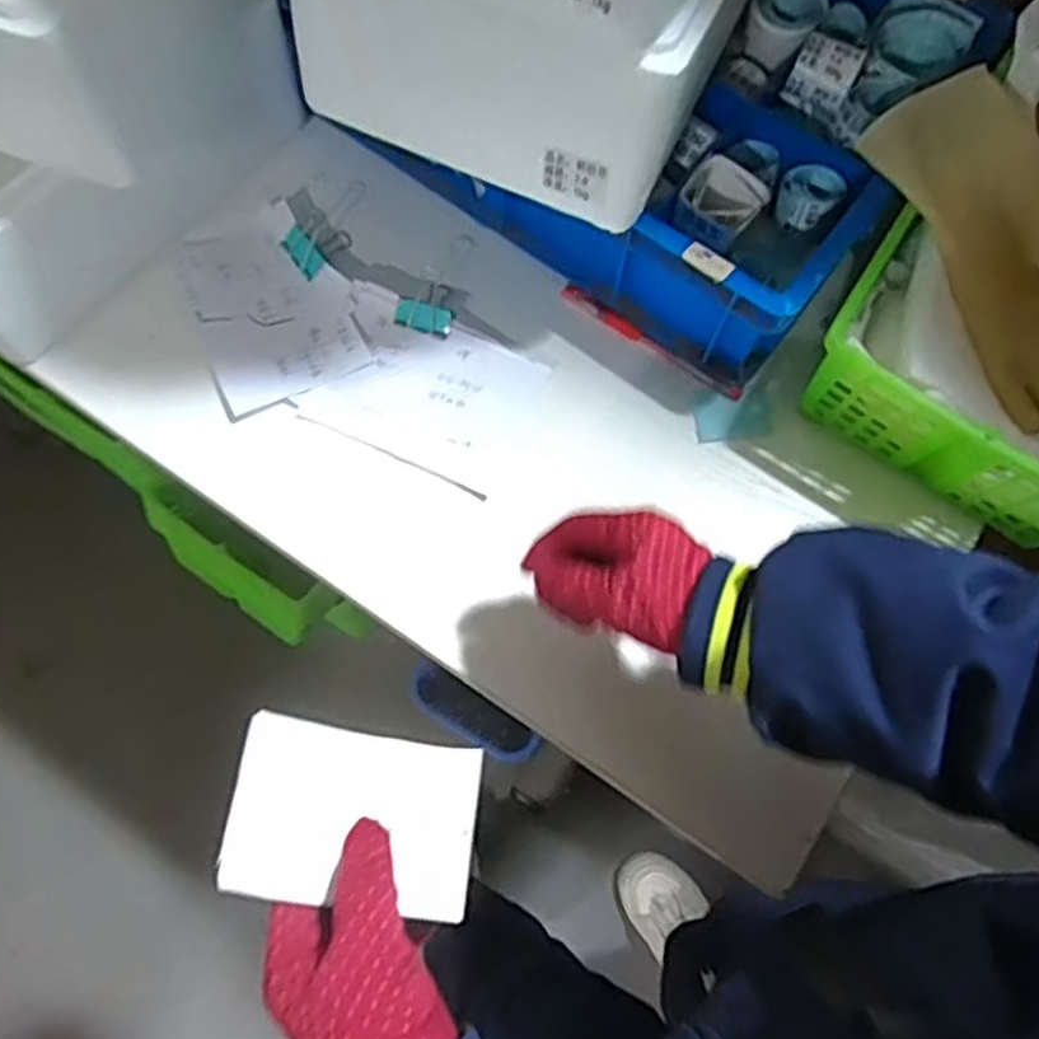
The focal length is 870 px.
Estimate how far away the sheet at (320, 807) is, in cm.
38.1
